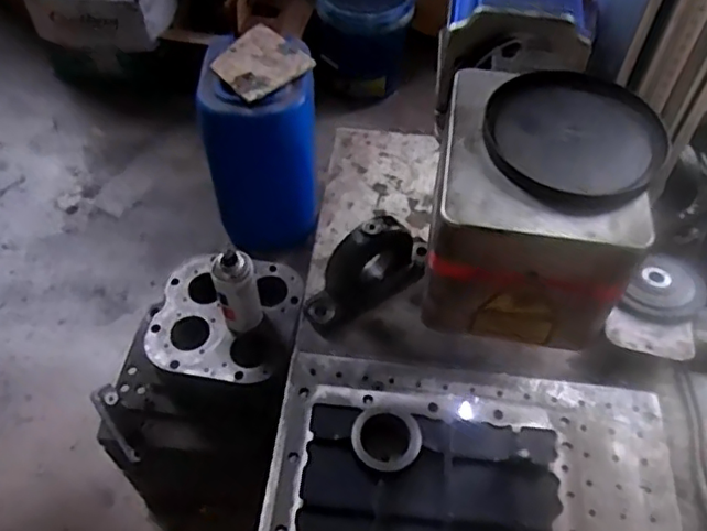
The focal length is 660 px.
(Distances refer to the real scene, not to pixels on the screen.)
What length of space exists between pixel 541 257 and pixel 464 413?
0.975ft

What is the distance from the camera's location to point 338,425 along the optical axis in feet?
1.868

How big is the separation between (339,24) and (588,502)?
5.247 feet

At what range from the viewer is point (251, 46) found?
4.753 feet

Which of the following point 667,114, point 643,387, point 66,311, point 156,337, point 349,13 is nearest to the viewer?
point 667,114

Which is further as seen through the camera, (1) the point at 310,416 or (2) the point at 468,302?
(1) the point at 310,416

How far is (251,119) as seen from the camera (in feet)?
4.478

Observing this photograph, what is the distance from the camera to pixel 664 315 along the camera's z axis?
0.641 m

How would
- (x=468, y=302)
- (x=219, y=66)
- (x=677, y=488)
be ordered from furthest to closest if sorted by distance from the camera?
(x=219, y=66)
(x=677, y=488)
(x=468, y=302)

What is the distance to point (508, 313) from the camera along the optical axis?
355 mm

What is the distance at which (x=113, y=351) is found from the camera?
1.483 m

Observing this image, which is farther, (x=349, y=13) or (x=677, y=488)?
(x=349, y=13)

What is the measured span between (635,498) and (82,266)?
1.413m

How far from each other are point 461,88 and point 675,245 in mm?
454

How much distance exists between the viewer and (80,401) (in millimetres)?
1354

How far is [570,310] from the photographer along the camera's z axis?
13.56 inches

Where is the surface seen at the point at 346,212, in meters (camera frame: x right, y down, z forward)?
(-0.008, -0.061, 0.755)

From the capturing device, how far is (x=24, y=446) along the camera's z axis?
51.62 inches

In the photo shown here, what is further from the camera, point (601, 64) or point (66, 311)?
point (66, 311)

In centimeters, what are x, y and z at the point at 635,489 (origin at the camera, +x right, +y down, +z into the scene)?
(24.0, 19.0, 56.3)

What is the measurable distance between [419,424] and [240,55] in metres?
1.094

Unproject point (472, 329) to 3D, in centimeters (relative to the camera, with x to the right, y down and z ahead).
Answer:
(6.7, 3.6, 37.2)

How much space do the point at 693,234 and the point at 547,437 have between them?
0.315 m
